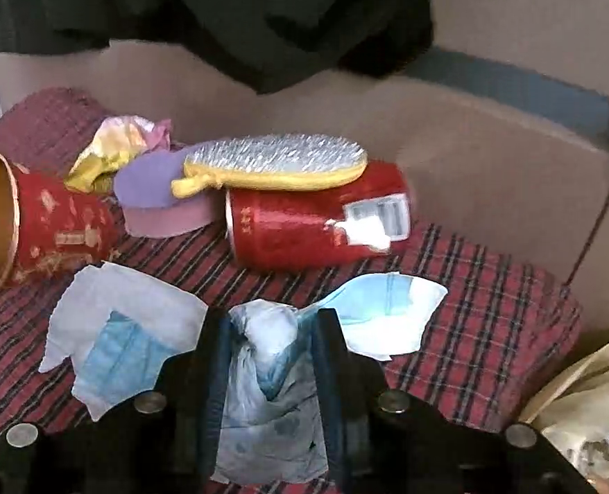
Which is the more distant of the red can at column 314, row 219 and the cup at column 34, row 223?
the red can

Which is the more distant of the surface at column 352, row 417 and the yellow-edged brush at column 274, row 159?
the yellow-edged brush at column 274, row 159

Which is the more distant of the surface at column 327, row 492 and the surface at column 598, row 230?
the surface at column 598, row 230

Which is the more distant of the surface at column 264, row 289 and the surface at column 8, row 152?
the surface at column 8, row 152

Estimate the distance from the camera to the surface at column 402, row 150. Round it.
10 inches

Looking at this photo, what's the depth of the surface at column 410, row 150? Round it.
10 inches

How far is the surface at column 352, row 417 to the yellow-edged brush at column 274, row 159? Round it.
7 inches

